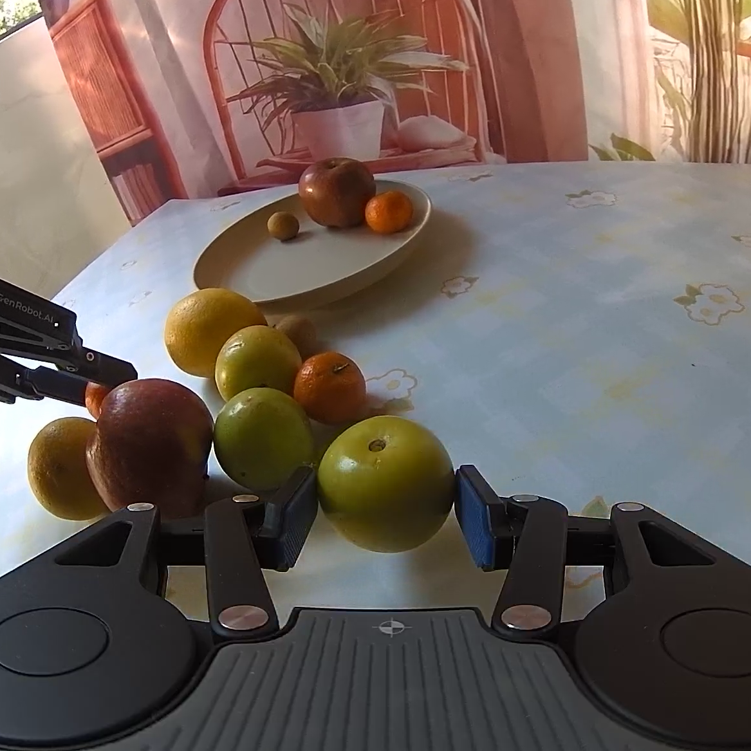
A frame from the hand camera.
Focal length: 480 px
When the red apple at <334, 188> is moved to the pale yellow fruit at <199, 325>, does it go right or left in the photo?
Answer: left
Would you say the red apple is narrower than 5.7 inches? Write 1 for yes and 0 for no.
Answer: 1
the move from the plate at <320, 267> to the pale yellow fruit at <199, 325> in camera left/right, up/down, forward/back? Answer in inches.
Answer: left by 2.2 inches, down by 2.0 inches and back by 4.0 inches
